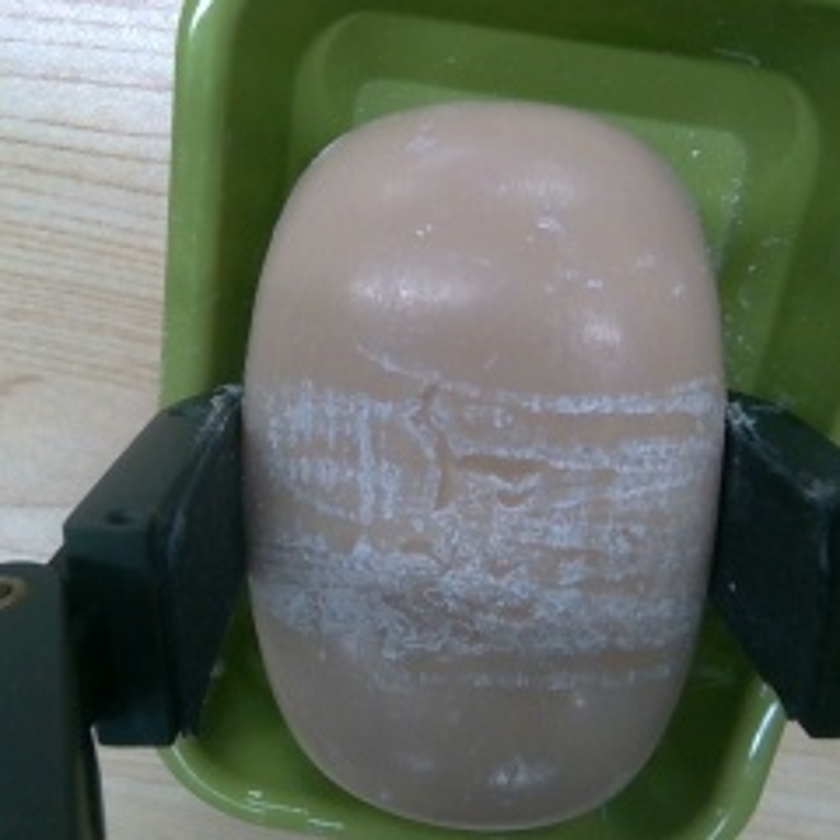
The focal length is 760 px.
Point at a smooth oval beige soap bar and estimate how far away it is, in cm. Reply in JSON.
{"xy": [481, 379], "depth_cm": 7.3}
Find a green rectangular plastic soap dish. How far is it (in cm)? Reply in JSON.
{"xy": [806, 99], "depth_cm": 10.1}
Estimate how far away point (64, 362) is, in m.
0.135
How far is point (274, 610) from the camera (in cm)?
8.7
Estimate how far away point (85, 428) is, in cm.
13.9
